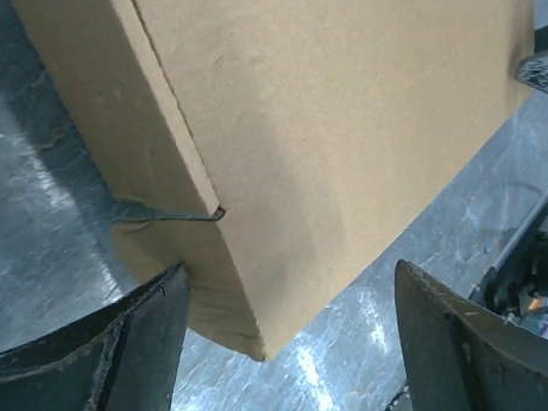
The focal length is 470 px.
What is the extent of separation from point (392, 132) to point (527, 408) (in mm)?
135

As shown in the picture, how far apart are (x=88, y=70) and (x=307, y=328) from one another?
0.173m

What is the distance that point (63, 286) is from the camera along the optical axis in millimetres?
164

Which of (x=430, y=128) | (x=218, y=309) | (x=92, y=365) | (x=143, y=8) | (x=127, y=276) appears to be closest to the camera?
(x=92, y=365)

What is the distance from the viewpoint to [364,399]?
293mm

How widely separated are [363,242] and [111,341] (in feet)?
0.359

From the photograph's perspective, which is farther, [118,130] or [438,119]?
[438,119]

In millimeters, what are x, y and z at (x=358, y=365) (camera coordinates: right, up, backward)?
(53, -99, -285)

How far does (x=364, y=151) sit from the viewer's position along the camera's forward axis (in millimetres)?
171

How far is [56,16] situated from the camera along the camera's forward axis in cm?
12.6

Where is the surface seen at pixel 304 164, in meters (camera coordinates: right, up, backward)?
(0.010, 0.013, -0.150)

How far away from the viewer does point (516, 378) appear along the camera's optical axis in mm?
64

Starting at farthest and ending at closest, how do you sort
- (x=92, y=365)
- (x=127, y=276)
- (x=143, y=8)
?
(x=127, y=276) > (x=143, y=8) > (x=92, y=365)

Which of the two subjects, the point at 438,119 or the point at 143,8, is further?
the point at 438,119

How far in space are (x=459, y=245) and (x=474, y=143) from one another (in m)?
0.148

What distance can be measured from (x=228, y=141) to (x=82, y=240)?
0.240 ft

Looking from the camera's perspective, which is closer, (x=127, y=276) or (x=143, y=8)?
(x=143, y=8)

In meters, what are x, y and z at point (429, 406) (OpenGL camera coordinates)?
(0.037, -0.048, -0.107)

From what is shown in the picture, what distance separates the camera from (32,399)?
6.3 cm

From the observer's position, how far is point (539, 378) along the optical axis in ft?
0.191

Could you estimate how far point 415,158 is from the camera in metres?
0.197

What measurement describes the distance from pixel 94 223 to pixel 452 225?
10.72 inches

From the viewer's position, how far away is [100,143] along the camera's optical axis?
0.492ft
